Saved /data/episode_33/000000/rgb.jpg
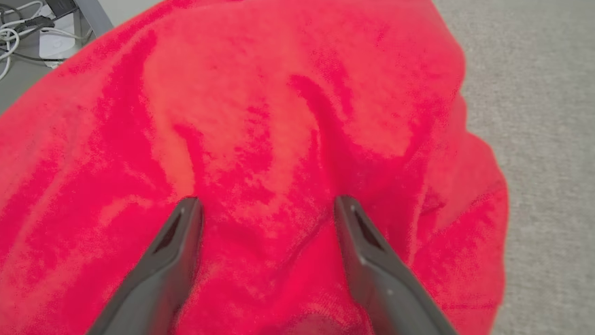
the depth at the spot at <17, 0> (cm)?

97.8 cm.

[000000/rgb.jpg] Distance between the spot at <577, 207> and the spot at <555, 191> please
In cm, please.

1.1 cm.

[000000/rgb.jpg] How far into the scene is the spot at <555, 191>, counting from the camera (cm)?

15.6 cm.

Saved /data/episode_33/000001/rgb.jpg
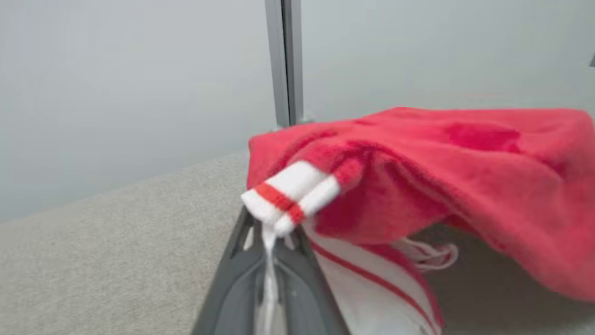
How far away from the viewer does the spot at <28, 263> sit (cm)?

23.4 cm.

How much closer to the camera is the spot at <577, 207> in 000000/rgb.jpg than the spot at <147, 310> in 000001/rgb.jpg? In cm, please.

4.0 cm.

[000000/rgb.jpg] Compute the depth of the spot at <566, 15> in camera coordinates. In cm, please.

23.5 cm.

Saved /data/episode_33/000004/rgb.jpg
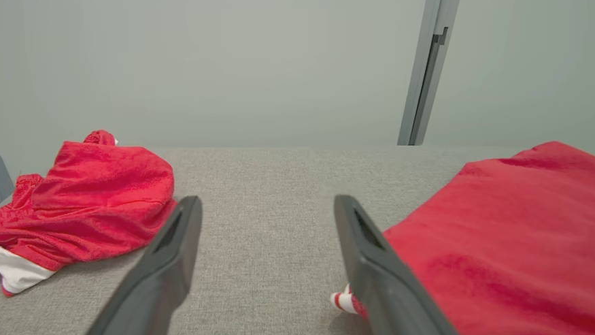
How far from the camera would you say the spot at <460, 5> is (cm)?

68.6 cm.

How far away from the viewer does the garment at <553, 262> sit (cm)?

25.0 cm.

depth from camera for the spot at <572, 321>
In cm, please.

20.8 cm.

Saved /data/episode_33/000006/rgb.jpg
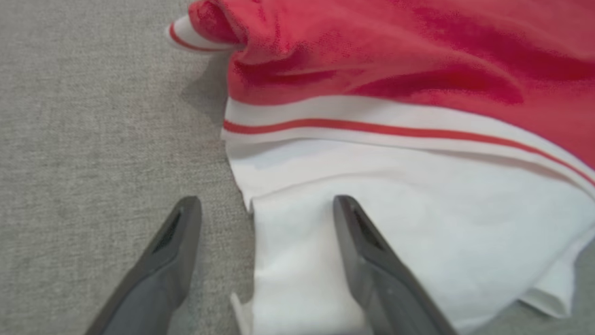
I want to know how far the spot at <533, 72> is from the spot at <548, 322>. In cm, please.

11.0 cm.

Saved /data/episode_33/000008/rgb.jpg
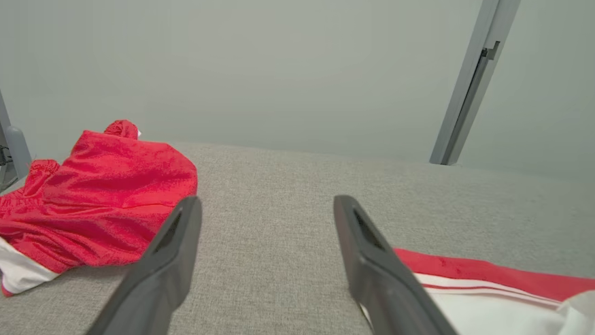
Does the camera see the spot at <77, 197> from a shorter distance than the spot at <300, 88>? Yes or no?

Yes.

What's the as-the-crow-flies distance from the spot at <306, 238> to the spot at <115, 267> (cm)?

14.8 cm.

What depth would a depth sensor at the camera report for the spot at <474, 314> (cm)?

21.7 cm.

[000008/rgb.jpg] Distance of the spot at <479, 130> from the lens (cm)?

73.8 cm.

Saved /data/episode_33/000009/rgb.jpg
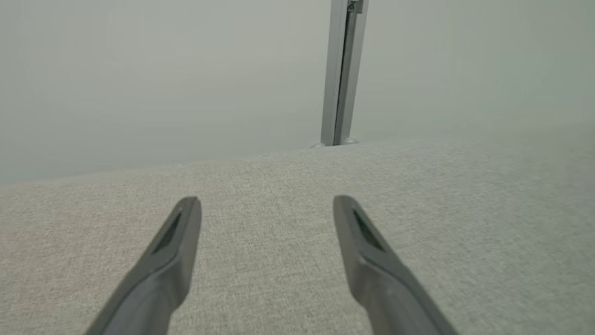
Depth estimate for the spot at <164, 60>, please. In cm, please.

50.0 cm.

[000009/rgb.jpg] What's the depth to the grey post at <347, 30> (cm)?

58.9 cm.

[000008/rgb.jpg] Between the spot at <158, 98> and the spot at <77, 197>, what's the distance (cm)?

51.6 cm.

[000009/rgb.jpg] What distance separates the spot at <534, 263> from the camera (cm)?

18.5 cm.

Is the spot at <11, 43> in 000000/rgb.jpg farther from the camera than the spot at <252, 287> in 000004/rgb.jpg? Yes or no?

Yes.

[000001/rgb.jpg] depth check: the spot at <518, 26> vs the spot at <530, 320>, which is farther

The spot at <518, 26>.

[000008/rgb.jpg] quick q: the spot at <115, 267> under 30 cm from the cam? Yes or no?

Yes.

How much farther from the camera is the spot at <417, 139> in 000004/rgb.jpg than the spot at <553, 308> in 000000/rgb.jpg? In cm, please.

68.8 cm.

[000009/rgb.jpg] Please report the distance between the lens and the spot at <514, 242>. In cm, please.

20.1 cm.

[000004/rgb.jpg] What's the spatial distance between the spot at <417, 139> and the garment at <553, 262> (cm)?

59.1 cm.

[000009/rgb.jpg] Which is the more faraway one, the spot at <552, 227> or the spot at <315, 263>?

The spot at <552, 227>.

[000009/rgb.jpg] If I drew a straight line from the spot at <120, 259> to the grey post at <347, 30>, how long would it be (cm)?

53.4 cm.

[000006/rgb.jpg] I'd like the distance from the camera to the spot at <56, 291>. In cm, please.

9.2 cm.

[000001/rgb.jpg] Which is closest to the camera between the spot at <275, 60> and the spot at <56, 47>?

The spot at <56, 47>.

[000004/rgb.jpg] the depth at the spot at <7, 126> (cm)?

69.2 cm.

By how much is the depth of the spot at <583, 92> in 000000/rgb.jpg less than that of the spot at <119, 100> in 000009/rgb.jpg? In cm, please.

31.2 cm.

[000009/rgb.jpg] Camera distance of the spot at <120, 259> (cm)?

17.8 cm.

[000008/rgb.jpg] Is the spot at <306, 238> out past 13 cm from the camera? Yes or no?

Yes.

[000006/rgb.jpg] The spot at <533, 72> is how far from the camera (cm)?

16.0 cm.

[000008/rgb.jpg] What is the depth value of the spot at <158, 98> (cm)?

68.9 cm.

